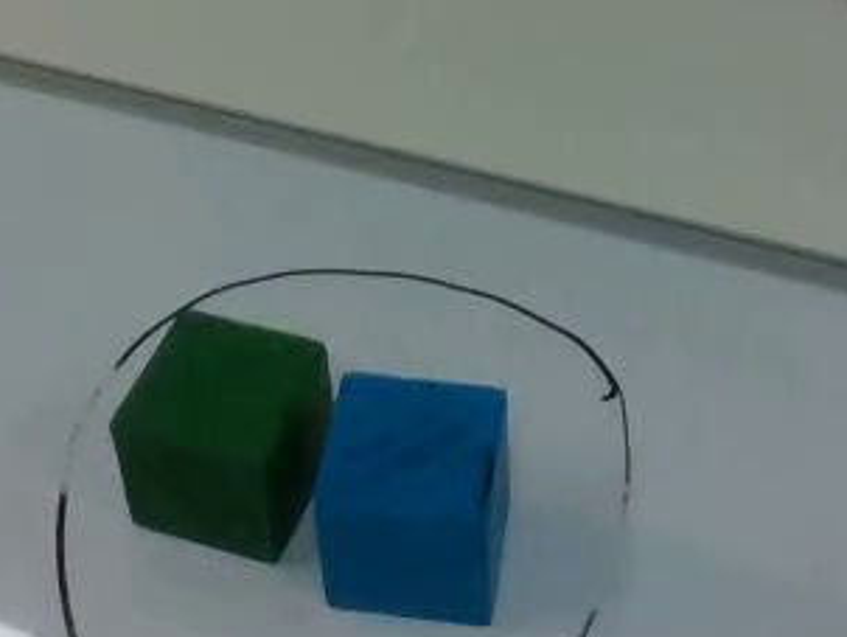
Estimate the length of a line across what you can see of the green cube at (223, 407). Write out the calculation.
Physical size ~ 6.6 cm
Opposite edges: (188, 540), (246, 326)
Apparent size = sqrt((246 - 188)**2 + (540 - 326)**2) = 222 px
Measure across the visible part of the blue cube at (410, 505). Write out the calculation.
Physical size ~ 6.8 cm
Opposite edges: (398, 613), (425, 379)
Apparent size = sqrt((425 - 398)**2 + (613 - 379)**2) = 236 px
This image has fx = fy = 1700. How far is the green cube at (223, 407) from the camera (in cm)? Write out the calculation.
Distance from the camera = focal length * physical size / apparent size = 1700 * 6.6 / 222 = 50.5 cm
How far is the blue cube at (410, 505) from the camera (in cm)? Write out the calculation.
Distance from the camera = focal length * physical size / apparent size = 1700 * 6.8 / 236 = 49.0 cm
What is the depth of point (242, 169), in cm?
65.6
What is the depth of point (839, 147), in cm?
65.5
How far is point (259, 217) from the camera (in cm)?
63.4
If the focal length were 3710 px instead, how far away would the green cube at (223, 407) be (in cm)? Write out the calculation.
Distance from the camera = focal length * physical size / apparent size = 3710 * 6.6 / 222 = 110.3 cm
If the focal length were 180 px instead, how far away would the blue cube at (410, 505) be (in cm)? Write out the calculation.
Distance from the camera = focal length * physical size / apparent size = 180 * 6.8 / 236 = 5.2 cm
